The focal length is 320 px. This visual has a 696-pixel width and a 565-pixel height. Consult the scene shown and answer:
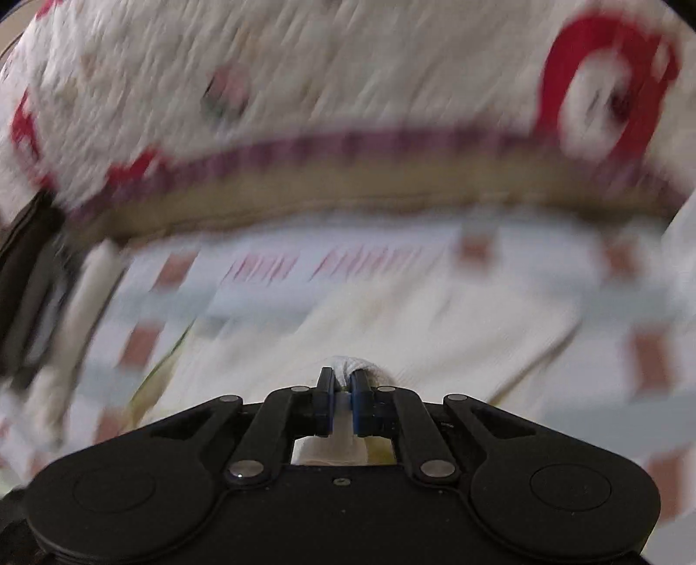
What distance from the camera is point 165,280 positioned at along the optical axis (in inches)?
18.06

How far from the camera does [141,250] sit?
0.540 metres

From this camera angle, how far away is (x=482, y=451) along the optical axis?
61 mm

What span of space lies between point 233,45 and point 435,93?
23.4 cm

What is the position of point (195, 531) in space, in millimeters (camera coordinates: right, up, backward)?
(-23, -37, -39)

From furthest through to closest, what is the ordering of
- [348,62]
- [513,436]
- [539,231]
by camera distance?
1. [539,231]
2. [348,62]
3. [513,436]

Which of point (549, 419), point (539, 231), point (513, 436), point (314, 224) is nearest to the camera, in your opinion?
point (513, 436)

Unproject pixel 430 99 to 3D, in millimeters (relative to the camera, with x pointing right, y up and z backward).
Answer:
(96, 218, -291)

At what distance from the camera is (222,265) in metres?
0.438

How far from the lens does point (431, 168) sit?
365 mm

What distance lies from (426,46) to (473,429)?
0.340m

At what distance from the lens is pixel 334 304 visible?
1.119 ft

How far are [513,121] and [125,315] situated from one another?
60.5 cm

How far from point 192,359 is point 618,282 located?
0.497m

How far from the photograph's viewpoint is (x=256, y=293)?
1.275 feet

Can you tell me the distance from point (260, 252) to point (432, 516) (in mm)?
421

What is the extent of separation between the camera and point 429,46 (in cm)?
24.2

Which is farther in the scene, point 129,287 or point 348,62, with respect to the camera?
point 129,287

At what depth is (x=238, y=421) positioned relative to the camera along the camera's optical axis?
8.3 cm

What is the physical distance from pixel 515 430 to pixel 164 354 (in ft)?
1.335

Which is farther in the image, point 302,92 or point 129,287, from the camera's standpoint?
point 129,287

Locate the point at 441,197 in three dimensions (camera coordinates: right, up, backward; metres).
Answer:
(0.132, 0.137, -0.398)

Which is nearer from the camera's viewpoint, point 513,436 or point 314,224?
point 513,436
